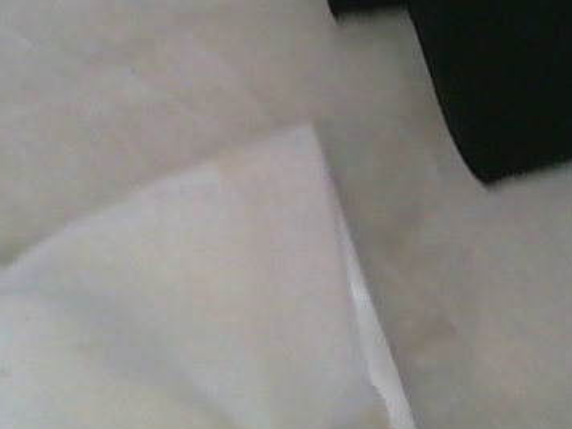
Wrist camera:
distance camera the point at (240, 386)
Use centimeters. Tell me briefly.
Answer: Along the camera's viewing axis, the point at (240, 386) is 14 cm out.
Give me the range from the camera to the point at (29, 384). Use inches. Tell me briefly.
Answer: The camera sees the point at (29, 384) at a depth of 6 in.
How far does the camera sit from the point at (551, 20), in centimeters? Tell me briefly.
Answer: Seen from the camera, the point at (551, 20) lies at a depth of 10 cm.
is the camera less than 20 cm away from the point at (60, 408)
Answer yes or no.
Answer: Yes
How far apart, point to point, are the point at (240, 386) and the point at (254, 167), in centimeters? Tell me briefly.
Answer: A string stretched from the point at (240, 386) to the point at (254, 167) would measure 5 cm.
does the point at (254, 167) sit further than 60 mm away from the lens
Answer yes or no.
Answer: Yes
